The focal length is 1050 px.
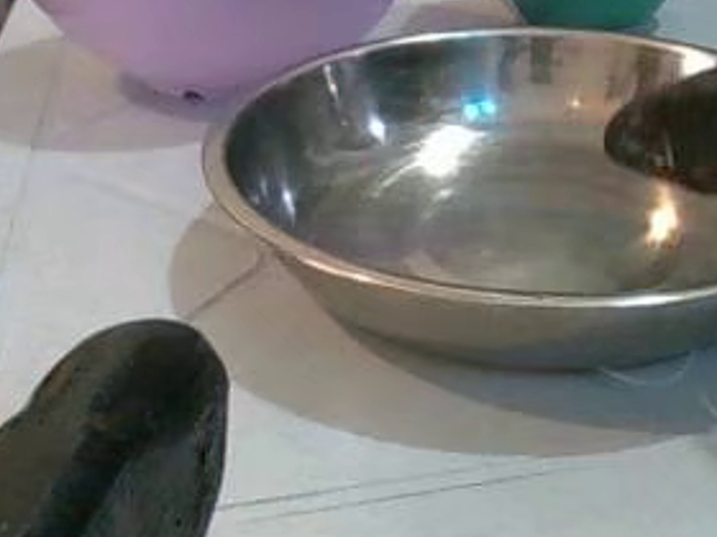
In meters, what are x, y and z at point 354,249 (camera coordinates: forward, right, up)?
(0.257, 0.000, 0.005)

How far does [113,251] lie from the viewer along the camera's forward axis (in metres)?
0.27

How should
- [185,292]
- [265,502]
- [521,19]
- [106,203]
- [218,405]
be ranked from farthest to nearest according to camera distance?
[521,19], [106,203], [185,292], [265,502], [218,405]

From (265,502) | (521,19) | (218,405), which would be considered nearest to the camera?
(218,405)

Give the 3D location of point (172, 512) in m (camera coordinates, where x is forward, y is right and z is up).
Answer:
(0.088, -0.015, -0.020)

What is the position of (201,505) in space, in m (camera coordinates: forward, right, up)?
(0.097, -0.014, -0.022)

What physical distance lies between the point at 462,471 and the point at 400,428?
0.059 ft

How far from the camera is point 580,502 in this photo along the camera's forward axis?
0.586ft

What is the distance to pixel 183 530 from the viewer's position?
92 millimetres

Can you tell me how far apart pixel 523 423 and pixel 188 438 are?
119 millimetres

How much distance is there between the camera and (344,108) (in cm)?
29.2

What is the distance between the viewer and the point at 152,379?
88mm

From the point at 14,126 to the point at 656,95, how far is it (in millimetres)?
206

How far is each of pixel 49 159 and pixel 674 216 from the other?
18.5 cm

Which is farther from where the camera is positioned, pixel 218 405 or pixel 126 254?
pixel 126 254

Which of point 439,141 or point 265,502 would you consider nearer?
point 265,502

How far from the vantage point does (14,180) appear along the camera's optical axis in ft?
1.04

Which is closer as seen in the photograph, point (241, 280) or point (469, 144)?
point (241, 280)

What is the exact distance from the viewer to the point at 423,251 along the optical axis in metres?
0.26

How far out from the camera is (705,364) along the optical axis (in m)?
0.21

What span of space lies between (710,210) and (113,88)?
0.22 metres

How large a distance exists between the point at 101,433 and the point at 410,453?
0.12 m

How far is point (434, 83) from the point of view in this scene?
0.31 metres
